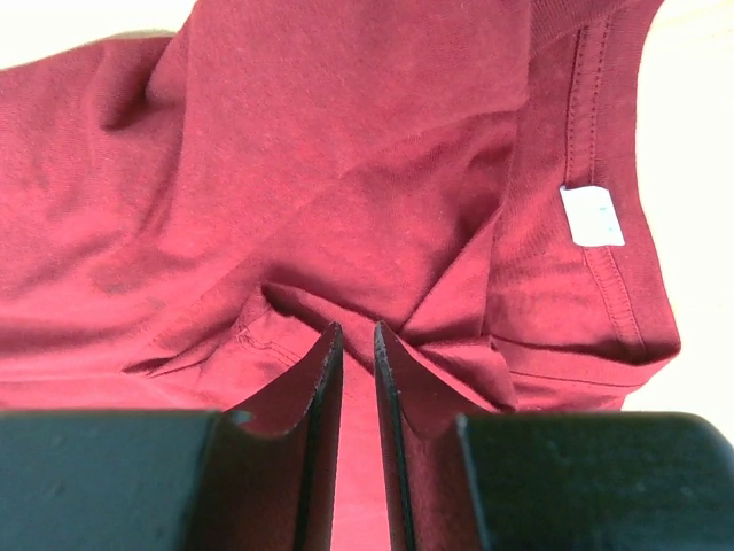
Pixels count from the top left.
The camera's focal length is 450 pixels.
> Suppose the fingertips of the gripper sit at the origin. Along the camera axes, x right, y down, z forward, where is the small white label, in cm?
9.0, -4.6, 2.3
